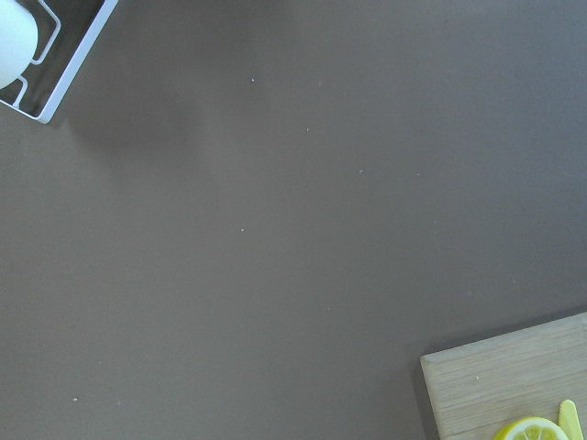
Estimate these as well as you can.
Find the distance between point column 274, row 80 and the camera.

38.2 cm

What's the z-distance of point column 292, row 26 from the camera?

38.5 cm

Next, the distance between point column 331, row 189 and point column 7, row 362.

31.9 cm

How far is point column 331, row 189 from where the picture was taken?

37.8 cm

i need the depth for point column 13, row 284

37.1 cm

distance from point column 292, row 26 to point column 96, row 192?

22.9 cm

So how far is point column 295, row 244 from point column 13, row 284?

24.9 cm

How far does point column 295, row 244 lie from the point of view of this shot?

37.5 cm

